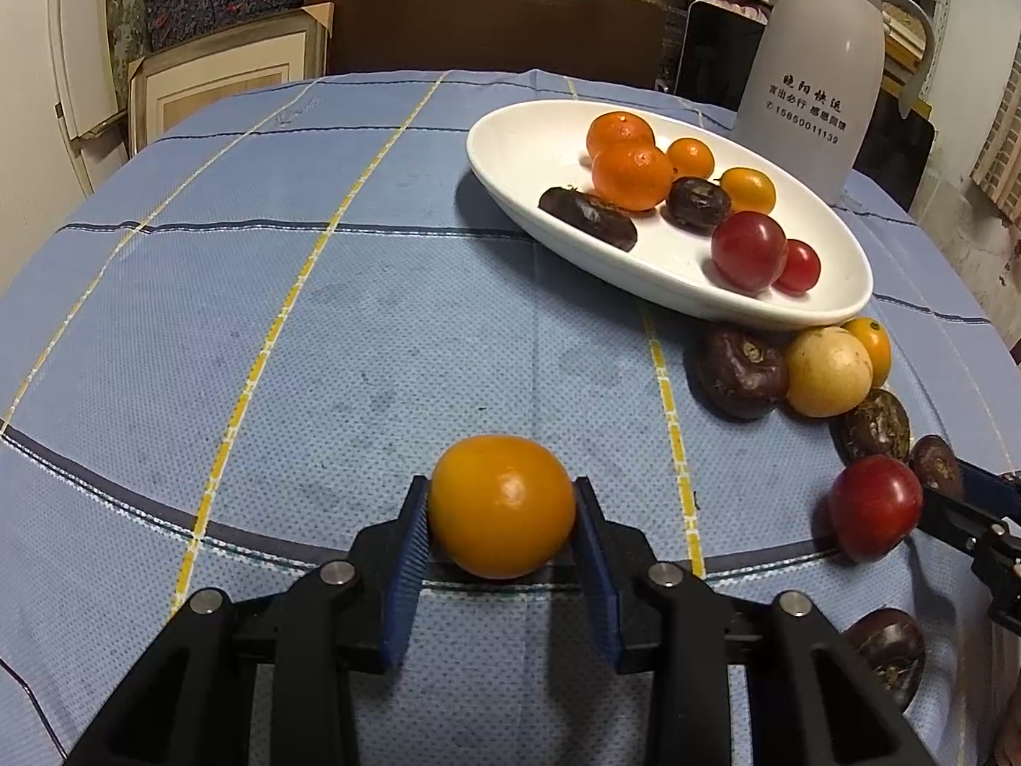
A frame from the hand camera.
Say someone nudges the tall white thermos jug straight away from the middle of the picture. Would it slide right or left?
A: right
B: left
A
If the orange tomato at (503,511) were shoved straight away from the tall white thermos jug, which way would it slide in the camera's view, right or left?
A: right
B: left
B
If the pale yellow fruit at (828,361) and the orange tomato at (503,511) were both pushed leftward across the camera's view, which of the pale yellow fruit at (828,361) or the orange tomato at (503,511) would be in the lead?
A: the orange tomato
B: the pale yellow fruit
A
